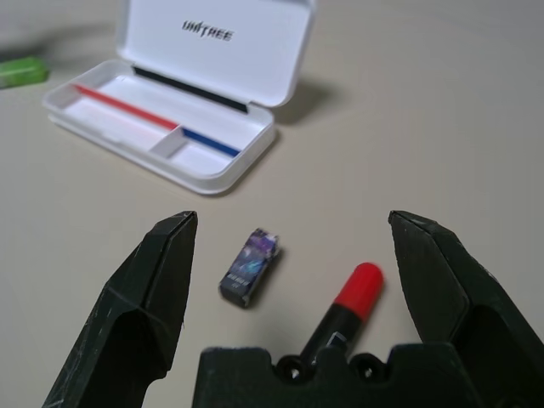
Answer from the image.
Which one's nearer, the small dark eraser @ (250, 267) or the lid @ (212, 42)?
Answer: The small dark eraser
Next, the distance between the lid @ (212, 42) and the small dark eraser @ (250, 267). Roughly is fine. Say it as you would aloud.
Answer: One hundred ninety-seven millimetres
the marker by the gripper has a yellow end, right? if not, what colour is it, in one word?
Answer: red
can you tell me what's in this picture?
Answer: a black gripper is over a pale tabletop with a small dark block and a marker near its fingers, an open white case behind them and something green at the left edge.
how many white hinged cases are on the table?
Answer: just one
